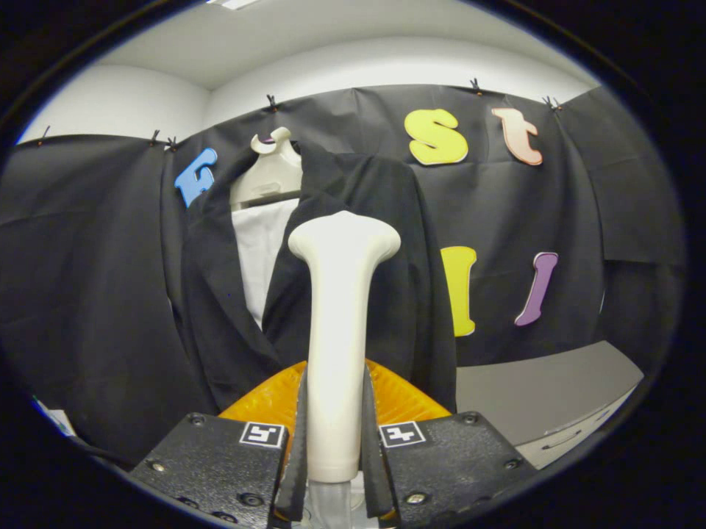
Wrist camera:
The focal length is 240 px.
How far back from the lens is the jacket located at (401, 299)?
27.6 cm
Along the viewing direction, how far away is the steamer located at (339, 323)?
11.7 cm
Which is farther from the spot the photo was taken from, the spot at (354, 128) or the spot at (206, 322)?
the spot at (354, 128)
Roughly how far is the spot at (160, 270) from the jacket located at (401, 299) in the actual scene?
94.5 cm
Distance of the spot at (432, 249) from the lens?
30.9 cm
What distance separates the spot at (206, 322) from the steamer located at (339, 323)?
30.8 cm
